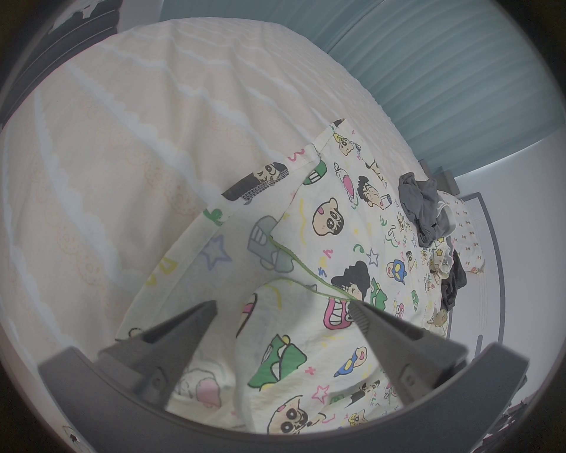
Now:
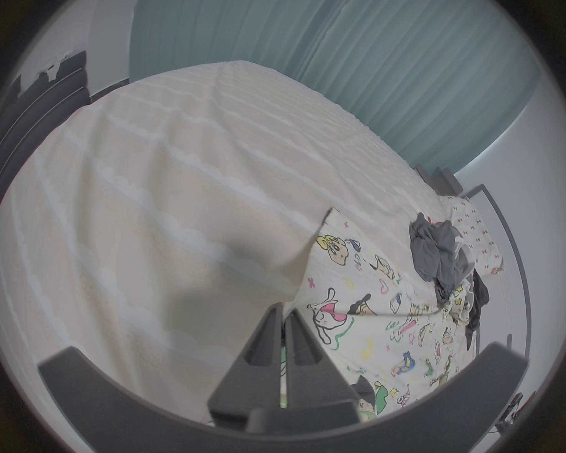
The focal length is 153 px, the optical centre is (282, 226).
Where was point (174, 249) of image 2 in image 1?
[241, 89]
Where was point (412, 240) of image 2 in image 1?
[400, 184]
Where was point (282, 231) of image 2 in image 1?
[306, 111]
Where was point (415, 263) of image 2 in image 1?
[401, 198]
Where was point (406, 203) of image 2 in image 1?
[401, 165]
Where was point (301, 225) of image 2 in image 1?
[318, 116]
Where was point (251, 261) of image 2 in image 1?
[286, 112]
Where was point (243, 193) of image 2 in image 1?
[283, 87]
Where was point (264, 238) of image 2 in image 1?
[295, 108]
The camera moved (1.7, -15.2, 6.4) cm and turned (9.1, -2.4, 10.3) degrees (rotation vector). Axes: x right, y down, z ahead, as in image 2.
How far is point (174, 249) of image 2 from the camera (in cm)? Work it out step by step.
Match in image 1: (241, 89)
Lens distortion: too large to triangulate
Depth: about 10.8 cm
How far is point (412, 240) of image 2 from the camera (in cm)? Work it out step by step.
Match in image 1: (400, 184)
Lens distortion: too large to triangulate
Depth: about 29.5 cm
